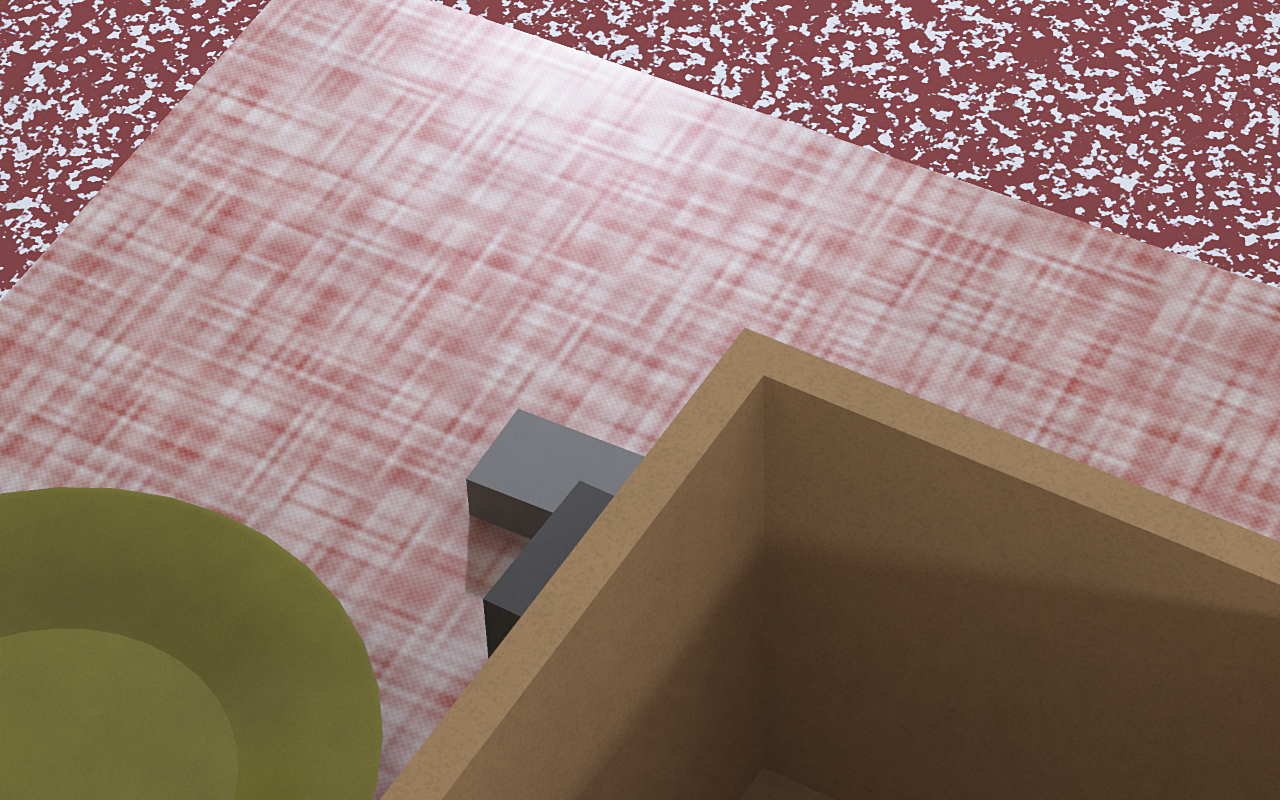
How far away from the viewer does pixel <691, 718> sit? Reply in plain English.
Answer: 0.947 m from the camera.
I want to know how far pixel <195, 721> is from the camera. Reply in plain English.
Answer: The camera is 1.035 m from pixel <195, 721>.
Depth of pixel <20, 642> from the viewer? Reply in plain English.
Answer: Depth: 1.057 m.
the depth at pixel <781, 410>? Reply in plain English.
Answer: Around 0.903 m.
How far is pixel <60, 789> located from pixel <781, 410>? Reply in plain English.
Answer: 0.260 m or so.
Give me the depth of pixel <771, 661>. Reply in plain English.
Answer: Roughly 0.982 m from the viewpoint.
